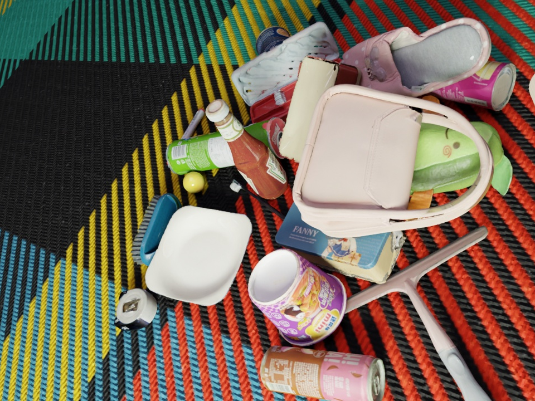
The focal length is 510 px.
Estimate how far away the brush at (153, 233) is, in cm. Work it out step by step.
Edges: (172, 193), (134, 261)
Real size across the view: about 13.8 cm
Size in the image = sqrt((172 - 134)^2 + (261 - 193)^2) = 78 px
Depth = focal length * real size / size in the image = 510 * 13.8 / 78 = 90.2 cm
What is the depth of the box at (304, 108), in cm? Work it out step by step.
Edges: (326, 60), (299, 162)
Real size across the view: about 17.0 cm
Size in the image = sqrt((326 - 299)^2 + (162 - 60)^2) = 106 px
Depth = focal length * real size / size in the image = 510 * 17.0 / 106 = 81.8 cm
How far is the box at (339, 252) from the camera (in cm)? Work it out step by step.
Edges: (278, 229), (397, 259)
Real size across the view: about 17.4 cm
Size in the image = sqrt((397 - 278)^2 + (259 - 229)^2) = 123 px
Depth = focal length * real size / size in the image = 510 * 17.4 / 123 = 72.1 cm
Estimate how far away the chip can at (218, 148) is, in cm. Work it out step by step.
Edges: (166, 161), (280, 136)
Real size across the view: about 21.2 cm
Size in the image = sqrt((280 - 166)^2 + (161 - 136)^2) = 117 px
Depth = focal length * real size / size in the image = 510 * 21.2 / 117 = 92.4 cm
